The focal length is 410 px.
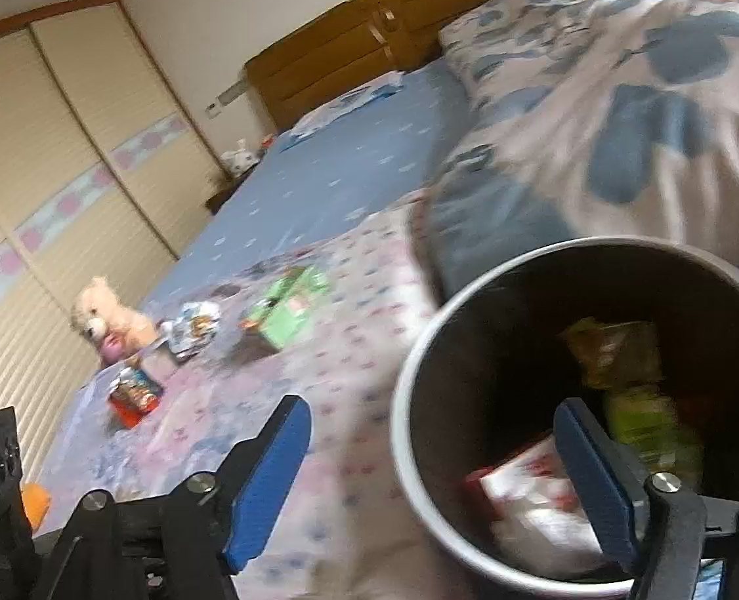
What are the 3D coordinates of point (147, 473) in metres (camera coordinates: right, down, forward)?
(-0.233, 0.174, 0.343)

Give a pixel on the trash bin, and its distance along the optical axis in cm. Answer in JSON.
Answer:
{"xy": [420, 435], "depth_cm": 19.5}

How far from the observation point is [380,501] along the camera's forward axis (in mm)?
194

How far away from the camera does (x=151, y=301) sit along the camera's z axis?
1021 millimetres

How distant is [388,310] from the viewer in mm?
319

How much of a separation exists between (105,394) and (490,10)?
2.013m

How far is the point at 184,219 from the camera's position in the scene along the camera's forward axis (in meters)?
2.240

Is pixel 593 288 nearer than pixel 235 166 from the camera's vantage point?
Yes

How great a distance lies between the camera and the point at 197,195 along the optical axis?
93.42 inches

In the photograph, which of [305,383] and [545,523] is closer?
[545,523]

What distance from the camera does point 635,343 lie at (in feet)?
0.693

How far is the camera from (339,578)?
17.0 cm

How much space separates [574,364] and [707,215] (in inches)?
5.82

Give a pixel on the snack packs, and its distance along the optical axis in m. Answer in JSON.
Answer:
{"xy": [134, 396], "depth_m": 0.429}

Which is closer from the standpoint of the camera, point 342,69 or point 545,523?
point 545,523

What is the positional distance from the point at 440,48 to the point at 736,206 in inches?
81.92

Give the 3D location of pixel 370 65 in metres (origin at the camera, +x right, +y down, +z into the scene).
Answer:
(-0.034, -1.288, 1.970)

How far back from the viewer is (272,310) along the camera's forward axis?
372 millimetres

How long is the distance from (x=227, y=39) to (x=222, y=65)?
0.577ft
